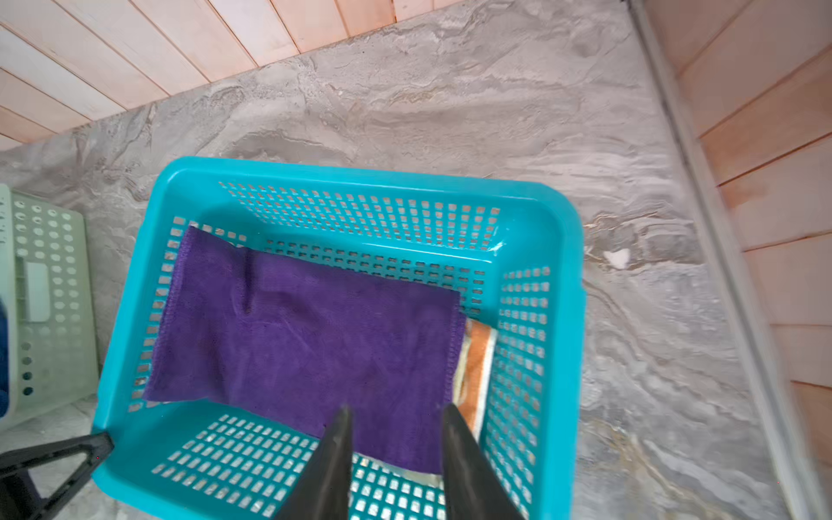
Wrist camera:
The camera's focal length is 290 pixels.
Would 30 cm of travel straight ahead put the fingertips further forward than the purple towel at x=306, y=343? Yes
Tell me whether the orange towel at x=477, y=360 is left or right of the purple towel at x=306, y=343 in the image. Right
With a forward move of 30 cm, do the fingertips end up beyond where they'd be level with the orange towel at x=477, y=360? Yes
